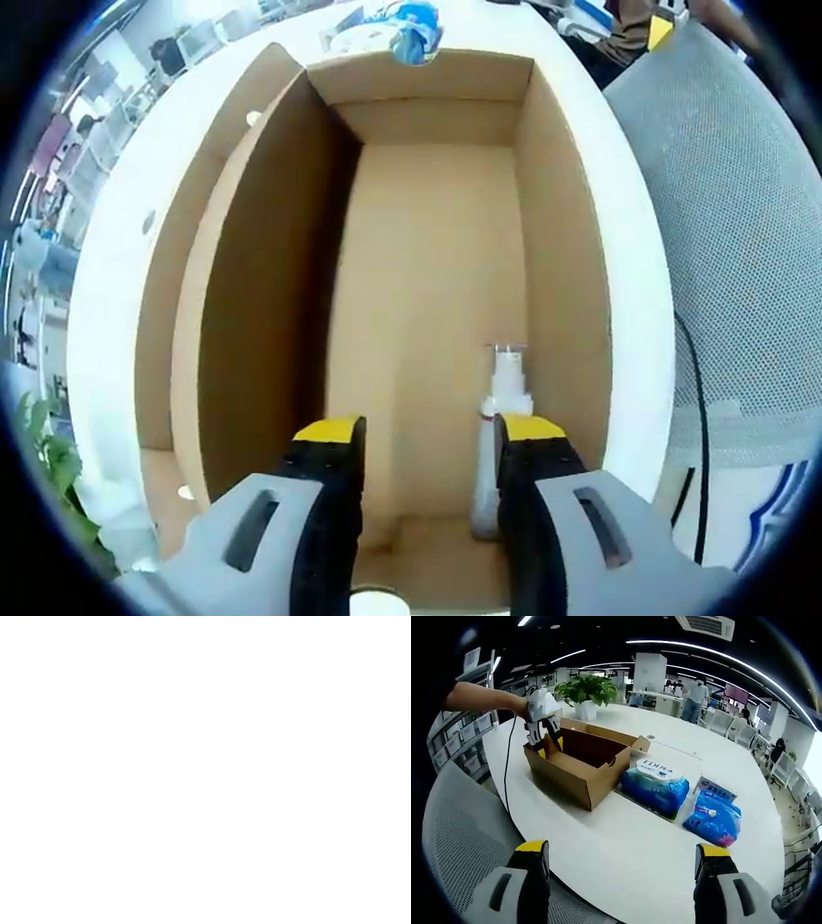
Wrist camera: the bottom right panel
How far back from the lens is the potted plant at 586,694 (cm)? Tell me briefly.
About 62.8cm from the camera.

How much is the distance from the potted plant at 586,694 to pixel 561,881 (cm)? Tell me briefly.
I get 80.8cm.

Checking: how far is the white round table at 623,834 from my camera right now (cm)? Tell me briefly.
The white round table at 623,834 sits about 24.6cm away.

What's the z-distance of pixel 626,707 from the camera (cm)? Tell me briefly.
108.2cm, roughly.

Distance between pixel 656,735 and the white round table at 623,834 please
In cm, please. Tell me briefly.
The distance is about 51.4cm.

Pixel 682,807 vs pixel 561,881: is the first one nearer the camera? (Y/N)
N

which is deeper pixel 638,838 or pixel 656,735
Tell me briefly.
pixel 656,735

